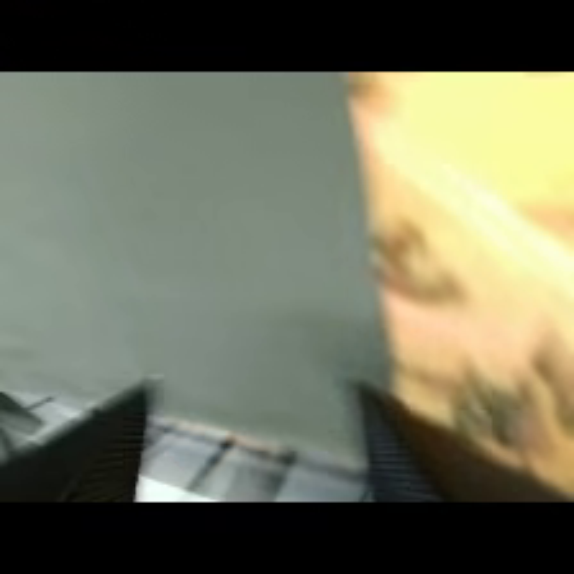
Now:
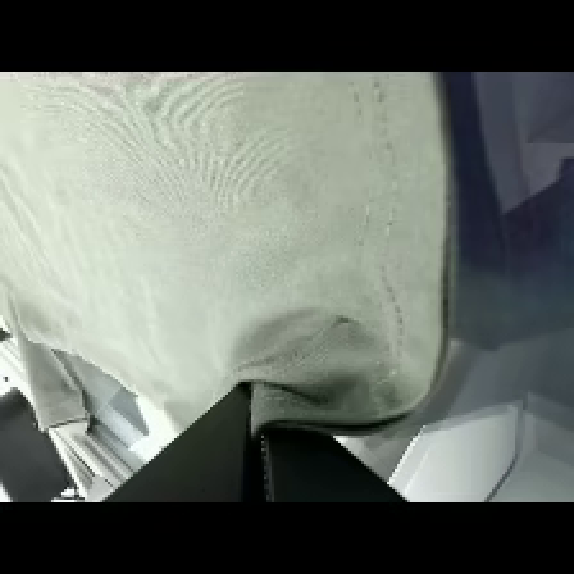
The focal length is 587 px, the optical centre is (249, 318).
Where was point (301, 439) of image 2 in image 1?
on the gripper
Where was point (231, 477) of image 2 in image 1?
on the gripper
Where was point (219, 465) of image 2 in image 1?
on the gripper
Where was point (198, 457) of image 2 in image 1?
on the gripper
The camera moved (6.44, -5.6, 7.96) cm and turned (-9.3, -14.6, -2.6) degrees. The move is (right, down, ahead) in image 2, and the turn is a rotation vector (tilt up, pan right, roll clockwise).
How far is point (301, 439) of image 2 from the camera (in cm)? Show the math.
Match in image 1: it moves with the camera, so can't triangulate
Depth by eye: about 14.8 cm
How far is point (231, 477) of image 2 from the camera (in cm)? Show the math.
Match in image 1: it moves with the camera, so can't triangulate
Depth by eye: about 13.2 cm
